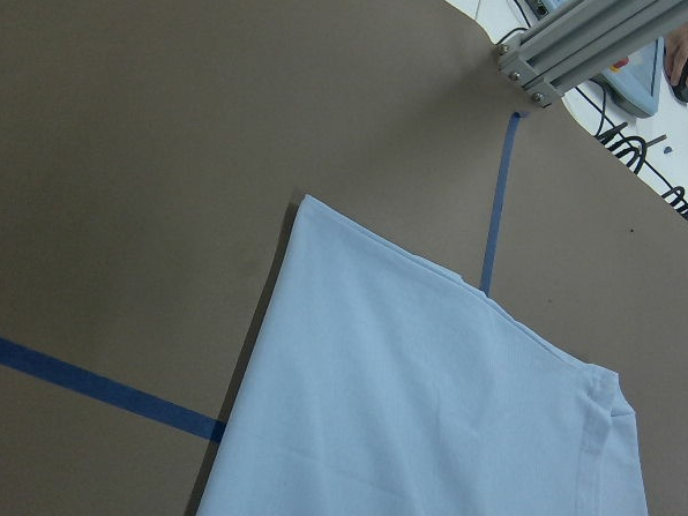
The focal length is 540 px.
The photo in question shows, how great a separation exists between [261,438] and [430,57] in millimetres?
327

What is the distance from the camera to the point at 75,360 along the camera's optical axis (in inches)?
9.55

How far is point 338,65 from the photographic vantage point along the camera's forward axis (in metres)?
0.384

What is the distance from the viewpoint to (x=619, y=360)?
0.476 meters

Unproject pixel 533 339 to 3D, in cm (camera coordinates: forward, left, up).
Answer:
(41.8, -14.9, -6.4)

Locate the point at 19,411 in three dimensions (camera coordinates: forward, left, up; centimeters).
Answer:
(22.5, 13.6, -6.4)

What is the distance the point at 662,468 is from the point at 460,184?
313 millimetres

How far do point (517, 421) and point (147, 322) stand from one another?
10.49 inches

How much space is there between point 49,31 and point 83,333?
0.514 ft

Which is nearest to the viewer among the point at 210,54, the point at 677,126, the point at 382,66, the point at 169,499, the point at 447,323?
the point at 169,499

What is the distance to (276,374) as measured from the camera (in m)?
0.292

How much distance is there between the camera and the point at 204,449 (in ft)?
0.860

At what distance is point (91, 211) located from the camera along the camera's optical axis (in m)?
0.264

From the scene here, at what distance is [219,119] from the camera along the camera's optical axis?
31.8 centimetres

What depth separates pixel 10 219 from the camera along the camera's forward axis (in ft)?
0.799

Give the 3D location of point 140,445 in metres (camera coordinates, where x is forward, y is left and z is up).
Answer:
(0.247, 0.094, -0.086)

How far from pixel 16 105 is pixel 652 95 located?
899 mm

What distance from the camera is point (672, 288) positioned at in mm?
565

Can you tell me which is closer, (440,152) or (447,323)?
(447,323)

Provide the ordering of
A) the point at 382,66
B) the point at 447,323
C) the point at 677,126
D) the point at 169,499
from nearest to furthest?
the point at 169,499, the point at 447,323, the point at 382,66, the point at 677,126

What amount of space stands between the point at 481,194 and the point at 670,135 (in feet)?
2.265

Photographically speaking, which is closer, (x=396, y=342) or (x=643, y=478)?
(x=396, y=342)

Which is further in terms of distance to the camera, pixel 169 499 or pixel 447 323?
pixel 447 323
